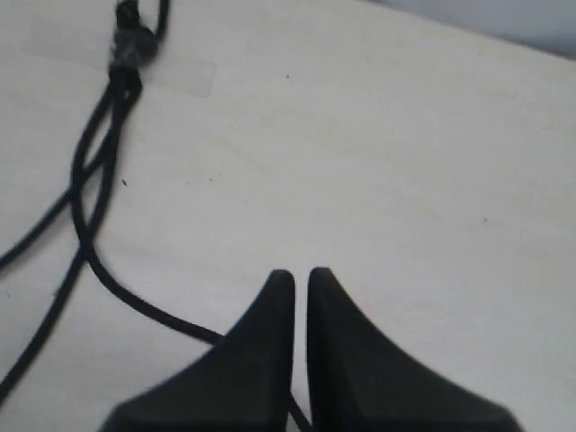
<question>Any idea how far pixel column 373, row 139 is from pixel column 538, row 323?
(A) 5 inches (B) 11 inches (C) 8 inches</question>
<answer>(A) 5 inches</answer>
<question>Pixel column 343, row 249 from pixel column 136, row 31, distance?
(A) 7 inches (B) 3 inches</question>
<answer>(A) 7 inches</answer>
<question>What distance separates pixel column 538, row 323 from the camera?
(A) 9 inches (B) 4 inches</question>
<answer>(A) 9 inches</answer>
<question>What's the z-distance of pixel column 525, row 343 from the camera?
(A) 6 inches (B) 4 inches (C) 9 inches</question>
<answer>(C) 9 inches</answer>
